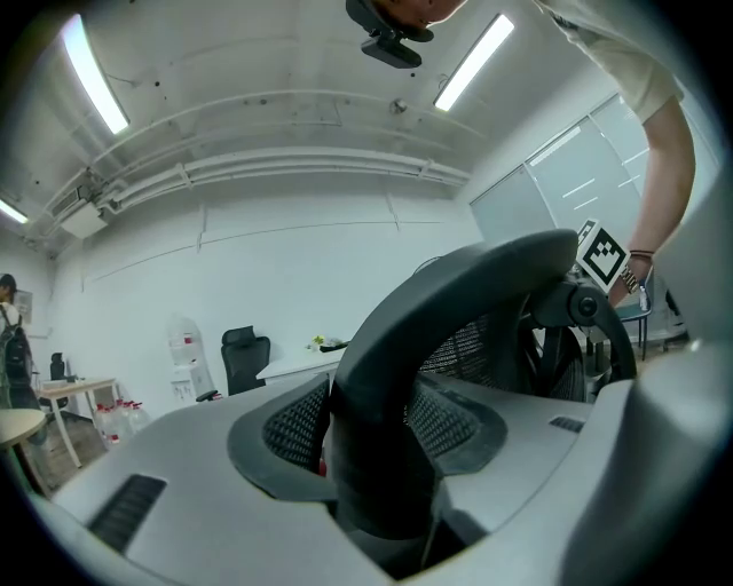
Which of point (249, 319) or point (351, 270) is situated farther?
point (351, 270)

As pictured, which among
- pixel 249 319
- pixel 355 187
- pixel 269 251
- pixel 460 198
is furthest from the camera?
pixel 460 198

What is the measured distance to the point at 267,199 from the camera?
2.165 metres

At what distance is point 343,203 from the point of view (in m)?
2.509

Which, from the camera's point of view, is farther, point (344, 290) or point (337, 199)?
point (337, 199)

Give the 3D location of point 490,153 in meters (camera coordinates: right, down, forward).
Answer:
(2.171, -2.362, 2.172)

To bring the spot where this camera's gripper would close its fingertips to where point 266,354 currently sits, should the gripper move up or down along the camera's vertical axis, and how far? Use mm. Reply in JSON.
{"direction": "down", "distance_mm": 644}

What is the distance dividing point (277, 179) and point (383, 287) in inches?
93.36

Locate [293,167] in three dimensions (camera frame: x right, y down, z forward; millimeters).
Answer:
(-964, -1606, 1918)

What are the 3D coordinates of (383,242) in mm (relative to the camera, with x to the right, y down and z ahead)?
(248, -701, 2536)

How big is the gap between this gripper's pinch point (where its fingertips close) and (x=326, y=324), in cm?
201.1

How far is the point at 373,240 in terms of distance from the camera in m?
2.498

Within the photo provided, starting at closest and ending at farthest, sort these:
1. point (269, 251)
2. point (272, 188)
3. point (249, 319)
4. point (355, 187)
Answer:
point (249, 319) < point (269, 251) < point (272, 188) < point (355, 187)

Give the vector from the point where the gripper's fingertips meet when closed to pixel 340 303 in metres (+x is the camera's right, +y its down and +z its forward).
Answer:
(-0.331, 0.139, 2.023)

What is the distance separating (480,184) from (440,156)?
1.159 meters

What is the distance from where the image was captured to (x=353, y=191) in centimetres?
262.7

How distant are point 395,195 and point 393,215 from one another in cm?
50.6

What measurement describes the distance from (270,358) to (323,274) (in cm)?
119.8

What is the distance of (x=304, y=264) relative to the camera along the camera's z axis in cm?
210.8

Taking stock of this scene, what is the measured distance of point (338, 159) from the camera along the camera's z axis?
2.003 m

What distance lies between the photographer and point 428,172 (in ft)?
8.373

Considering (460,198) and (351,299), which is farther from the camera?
(460,198)

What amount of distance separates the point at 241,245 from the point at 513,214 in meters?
4.069

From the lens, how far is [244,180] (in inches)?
83.54

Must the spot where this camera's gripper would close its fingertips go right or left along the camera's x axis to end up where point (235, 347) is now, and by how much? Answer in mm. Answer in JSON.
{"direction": "left", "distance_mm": 1413}

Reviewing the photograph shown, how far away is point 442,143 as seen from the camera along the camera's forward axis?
2.703m

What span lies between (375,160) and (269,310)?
2497mm
